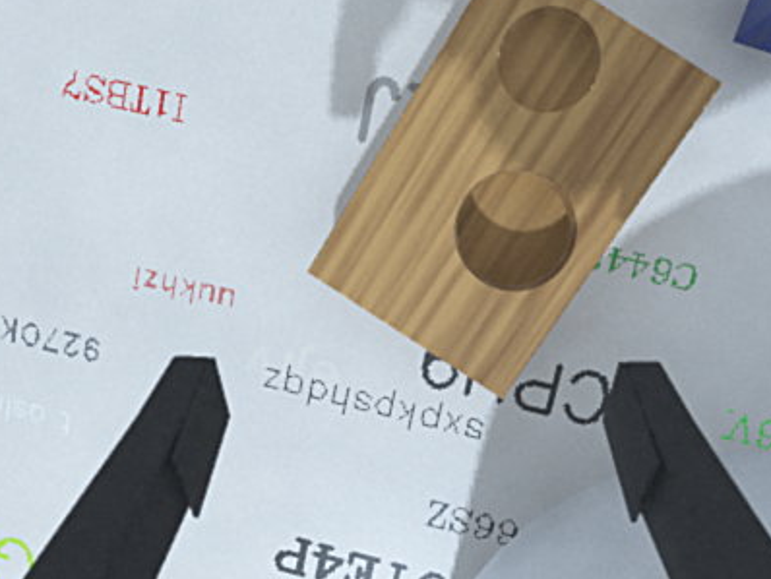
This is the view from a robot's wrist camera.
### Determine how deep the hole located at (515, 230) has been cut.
0.8 in

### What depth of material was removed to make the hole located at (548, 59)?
0.4 in

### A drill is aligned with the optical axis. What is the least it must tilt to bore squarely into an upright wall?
79°

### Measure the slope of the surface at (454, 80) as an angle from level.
0°

